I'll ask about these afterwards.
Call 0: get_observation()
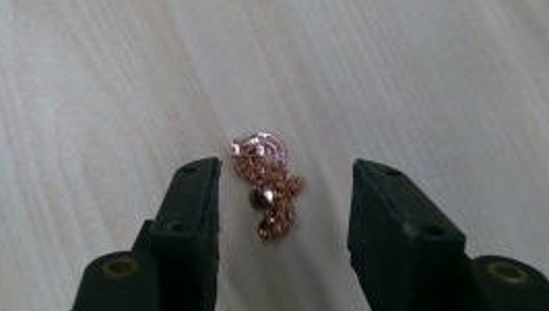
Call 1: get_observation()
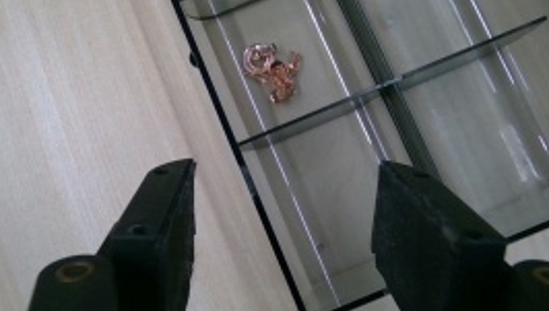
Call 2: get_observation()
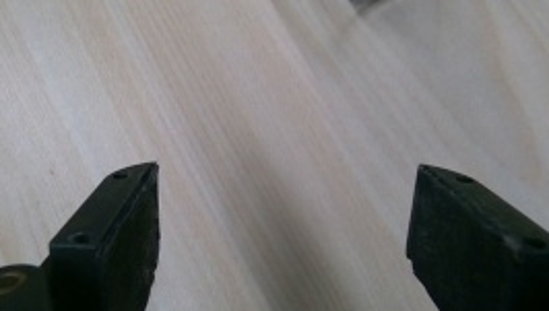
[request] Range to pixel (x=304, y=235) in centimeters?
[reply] Close to 15 cm.
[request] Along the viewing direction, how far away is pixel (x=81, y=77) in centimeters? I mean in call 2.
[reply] It's roughly 16 cm from the lens.
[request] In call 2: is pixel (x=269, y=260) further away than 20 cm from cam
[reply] no
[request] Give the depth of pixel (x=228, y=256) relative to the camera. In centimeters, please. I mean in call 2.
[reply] 15 cm.
